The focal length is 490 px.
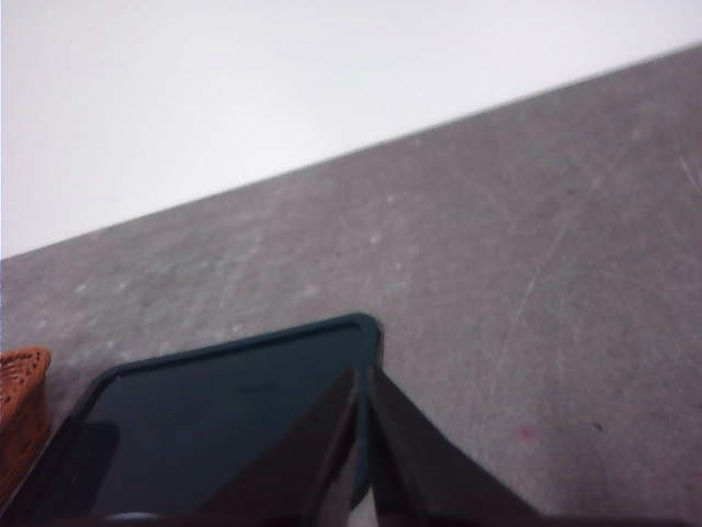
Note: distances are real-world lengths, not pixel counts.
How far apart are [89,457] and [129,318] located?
0.20 m

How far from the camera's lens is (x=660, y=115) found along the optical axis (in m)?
0.52

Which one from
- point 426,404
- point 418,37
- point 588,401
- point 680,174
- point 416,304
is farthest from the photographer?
point 418,37

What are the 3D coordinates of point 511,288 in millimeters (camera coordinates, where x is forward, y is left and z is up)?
(378, -115, -20)

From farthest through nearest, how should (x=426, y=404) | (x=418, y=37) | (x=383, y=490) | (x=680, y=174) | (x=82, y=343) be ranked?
1. (x=418, y=37)
2. (x=82, y=343)
3. (x=680, y=174)
4. (x=426, y=404)
5. (x=383, y=490)

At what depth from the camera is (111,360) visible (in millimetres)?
480

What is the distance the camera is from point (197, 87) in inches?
28.18

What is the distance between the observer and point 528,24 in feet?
2.13

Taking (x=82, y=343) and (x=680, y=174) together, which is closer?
(x=680, y=174)

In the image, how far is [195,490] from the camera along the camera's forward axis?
0.31 m

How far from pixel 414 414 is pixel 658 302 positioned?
11.28 inches

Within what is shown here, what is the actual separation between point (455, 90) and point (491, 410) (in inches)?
20.58

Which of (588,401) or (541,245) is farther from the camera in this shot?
(541,245)

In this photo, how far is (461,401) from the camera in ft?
1.01

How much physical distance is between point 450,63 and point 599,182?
1.030 feet

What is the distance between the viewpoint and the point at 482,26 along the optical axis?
65.4cm

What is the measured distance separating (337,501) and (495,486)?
0.083 feet

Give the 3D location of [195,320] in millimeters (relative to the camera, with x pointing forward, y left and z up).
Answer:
(492, 163, -57)

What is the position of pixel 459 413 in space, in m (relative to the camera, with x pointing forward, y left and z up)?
(0.301, -0.060, -0.091)

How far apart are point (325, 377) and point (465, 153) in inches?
14.60

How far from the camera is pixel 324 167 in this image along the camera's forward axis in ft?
2.43

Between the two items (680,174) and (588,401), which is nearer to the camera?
(588,401)

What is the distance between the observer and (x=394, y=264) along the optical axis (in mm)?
459
